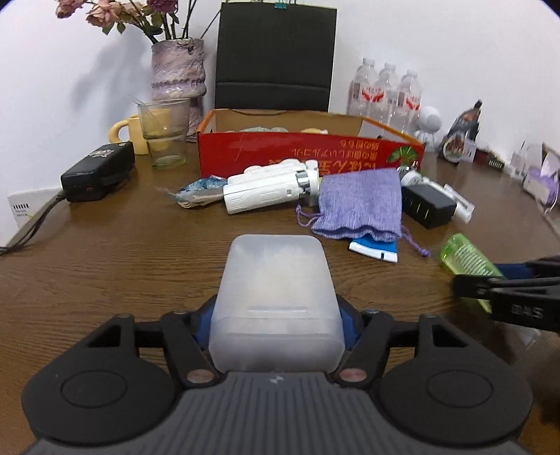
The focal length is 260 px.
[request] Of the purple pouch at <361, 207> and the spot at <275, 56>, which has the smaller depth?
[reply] The purple pouch.
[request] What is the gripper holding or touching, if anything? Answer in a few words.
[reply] a smooth, white rounded object
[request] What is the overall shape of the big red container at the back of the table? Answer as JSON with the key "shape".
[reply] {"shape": "rectangular"}
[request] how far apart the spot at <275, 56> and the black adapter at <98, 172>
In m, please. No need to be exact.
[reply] 0.41 m.
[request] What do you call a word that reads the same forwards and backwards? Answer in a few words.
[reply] a palindrome
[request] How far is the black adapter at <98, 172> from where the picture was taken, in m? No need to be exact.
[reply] 0.27 m.
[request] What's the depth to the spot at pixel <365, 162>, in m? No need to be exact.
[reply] 0.34 m.
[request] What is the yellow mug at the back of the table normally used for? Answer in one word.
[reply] drinking
